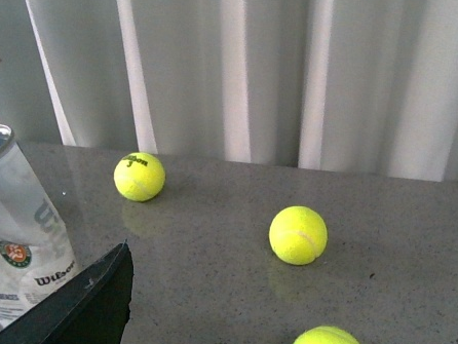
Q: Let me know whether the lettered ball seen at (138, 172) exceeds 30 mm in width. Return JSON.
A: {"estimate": true}
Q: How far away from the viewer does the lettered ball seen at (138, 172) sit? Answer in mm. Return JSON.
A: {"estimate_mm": 554}
